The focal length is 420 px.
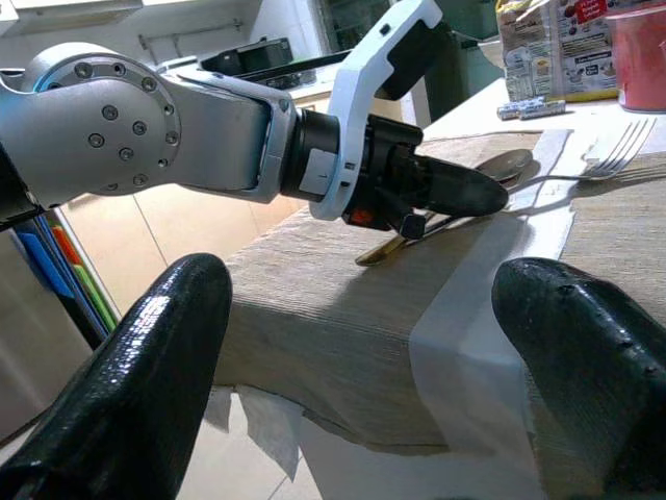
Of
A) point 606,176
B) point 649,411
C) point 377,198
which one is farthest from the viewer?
point 606,176

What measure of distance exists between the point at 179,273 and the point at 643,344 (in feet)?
0.263

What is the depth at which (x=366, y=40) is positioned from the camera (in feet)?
0.678

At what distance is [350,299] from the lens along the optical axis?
0.212 metres

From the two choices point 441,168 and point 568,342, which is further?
point 441,168

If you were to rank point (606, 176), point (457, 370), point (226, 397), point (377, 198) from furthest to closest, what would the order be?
point (226, 397) > point (606, 176) > point (377, 198) > point (457, 370)

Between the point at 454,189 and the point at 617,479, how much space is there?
180mm

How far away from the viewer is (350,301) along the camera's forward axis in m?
0.210

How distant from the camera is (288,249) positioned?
29.0 centimetres

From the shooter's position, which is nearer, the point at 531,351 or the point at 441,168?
the point at 531,351

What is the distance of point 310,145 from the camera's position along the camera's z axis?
20.0cm

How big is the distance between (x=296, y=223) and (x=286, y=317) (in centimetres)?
12.3

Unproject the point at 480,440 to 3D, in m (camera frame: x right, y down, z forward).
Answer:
(0.065, 0.085, 0.183)

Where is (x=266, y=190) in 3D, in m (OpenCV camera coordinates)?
(-0.032, -0.027, 0.204)

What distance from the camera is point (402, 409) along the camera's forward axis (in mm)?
198

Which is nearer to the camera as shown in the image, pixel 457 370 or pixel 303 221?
pixel 457 370

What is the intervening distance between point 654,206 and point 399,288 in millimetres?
135

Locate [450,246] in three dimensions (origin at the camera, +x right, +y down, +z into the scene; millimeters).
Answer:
(65, 0, 233)

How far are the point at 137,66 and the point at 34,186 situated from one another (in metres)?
0.062

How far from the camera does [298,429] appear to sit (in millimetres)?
290

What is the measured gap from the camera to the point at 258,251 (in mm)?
302

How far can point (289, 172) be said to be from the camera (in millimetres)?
205

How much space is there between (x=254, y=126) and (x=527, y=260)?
14.1 cm
